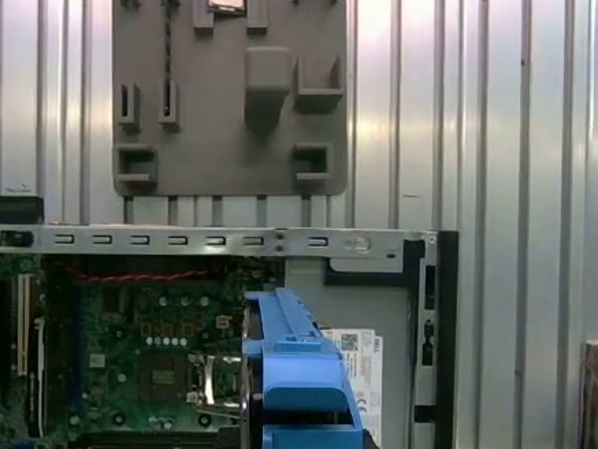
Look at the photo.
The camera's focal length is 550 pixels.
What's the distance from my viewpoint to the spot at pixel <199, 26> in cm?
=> Estimated at 47.1 cm.
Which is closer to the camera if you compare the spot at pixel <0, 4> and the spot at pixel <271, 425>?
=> The spot at pixel <271, 425>, I think.
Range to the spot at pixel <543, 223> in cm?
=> That's 51.6 cm.
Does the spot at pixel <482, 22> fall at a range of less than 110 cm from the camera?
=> yes
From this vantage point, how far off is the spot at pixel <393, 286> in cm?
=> Its depth is about 33.8 cm.
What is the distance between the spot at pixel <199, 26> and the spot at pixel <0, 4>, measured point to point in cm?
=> They're about 18.4 cm apart.
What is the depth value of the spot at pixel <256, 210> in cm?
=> Somewhere near 49.0 cm.
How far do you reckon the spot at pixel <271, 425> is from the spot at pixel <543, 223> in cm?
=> Estimated: 46.6 cm.
